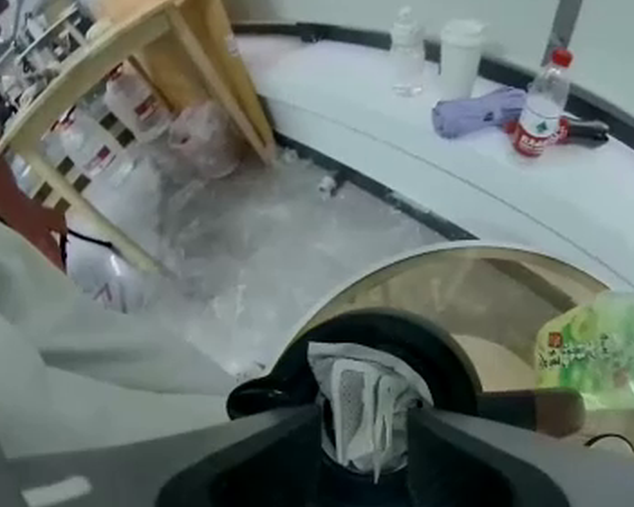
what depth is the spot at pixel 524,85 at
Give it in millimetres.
463 millimeters.
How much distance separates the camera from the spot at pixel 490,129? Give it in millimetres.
477 millimeters.
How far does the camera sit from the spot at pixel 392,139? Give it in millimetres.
651 millimeters.
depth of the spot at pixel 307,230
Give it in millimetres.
992 millimeters.
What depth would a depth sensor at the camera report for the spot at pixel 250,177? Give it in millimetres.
1198 millimeters.
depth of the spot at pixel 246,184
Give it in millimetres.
1186 millimeters.
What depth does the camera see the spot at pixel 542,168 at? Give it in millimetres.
410 millimeters.
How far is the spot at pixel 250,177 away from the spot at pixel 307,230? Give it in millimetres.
416 millimeters.
